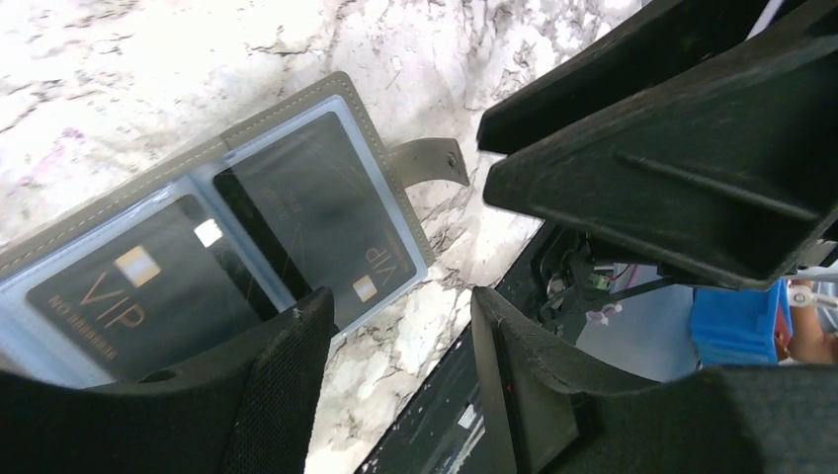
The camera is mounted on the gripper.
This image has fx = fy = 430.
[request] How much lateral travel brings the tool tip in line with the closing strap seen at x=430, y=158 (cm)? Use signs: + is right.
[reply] 1.1
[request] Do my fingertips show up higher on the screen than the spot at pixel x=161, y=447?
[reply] yes
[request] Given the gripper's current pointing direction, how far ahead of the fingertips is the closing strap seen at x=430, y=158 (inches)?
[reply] 3.0
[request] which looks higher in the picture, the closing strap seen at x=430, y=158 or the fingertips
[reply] the closing strap seen at x=430, y=158
